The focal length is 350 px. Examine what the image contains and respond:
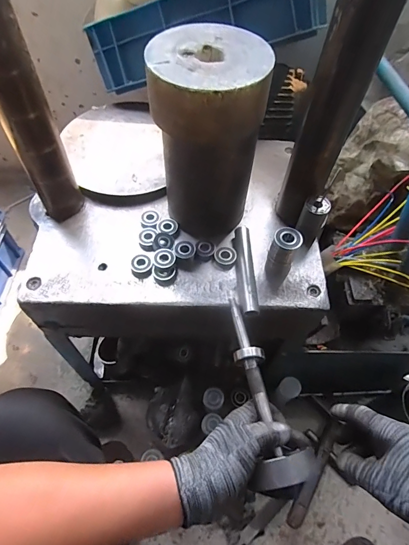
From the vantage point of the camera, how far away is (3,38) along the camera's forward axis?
377mm

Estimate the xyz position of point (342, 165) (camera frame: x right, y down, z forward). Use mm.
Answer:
(281, -217, 716)

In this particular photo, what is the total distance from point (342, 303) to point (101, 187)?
481 mm

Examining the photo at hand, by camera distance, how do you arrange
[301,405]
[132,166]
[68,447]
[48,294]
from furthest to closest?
[301,405] > [132,166] > [48,294] > [68,447]

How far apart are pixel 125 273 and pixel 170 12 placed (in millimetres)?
471

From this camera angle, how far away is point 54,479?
0.31 metres

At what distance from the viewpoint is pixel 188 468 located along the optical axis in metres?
0.34

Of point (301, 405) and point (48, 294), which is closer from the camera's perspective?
point (48, 294)

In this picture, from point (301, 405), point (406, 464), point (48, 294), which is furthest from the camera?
point (301, 405)

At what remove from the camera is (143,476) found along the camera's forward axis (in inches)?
13.19

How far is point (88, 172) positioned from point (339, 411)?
538mm

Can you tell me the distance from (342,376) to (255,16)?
79.2 centimetres

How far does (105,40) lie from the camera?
661mm

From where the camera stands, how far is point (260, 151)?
0.70 m

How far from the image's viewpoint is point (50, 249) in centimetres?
55.9

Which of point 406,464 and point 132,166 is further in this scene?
point 132,166

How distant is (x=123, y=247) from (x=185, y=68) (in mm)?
279

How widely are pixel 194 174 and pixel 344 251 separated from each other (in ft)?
1.12

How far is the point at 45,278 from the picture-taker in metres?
0.53

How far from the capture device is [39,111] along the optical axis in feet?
1.50

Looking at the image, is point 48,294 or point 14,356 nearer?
point 48,294

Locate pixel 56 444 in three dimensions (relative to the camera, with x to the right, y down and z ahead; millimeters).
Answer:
(-157, 183, 373)

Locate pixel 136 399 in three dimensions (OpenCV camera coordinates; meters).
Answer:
(-0.166, 0.312, 0.863)
